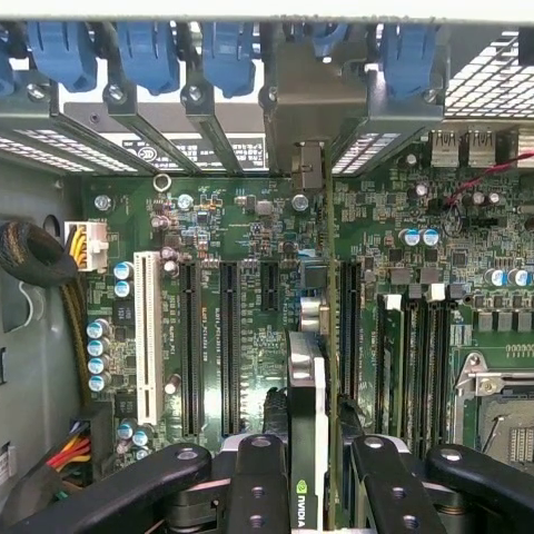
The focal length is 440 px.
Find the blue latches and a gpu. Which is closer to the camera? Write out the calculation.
Blue latches: pixel (141, 51), depth ≈ 9.8 cm
Gpu: pixel (308, 388), depth ≈ 13.3 cm
Depths: 9.8 < 13.3
Closer to the camera: blue latches
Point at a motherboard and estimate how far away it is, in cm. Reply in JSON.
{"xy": [230, 221], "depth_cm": 22.4}
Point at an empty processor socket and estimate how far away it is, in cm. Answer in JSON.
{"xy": [521, 412], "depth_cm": 23.2}
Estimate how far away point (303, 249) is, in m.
0.23
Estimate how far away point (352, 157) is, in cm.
16.7
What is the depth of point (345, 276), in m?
0.22
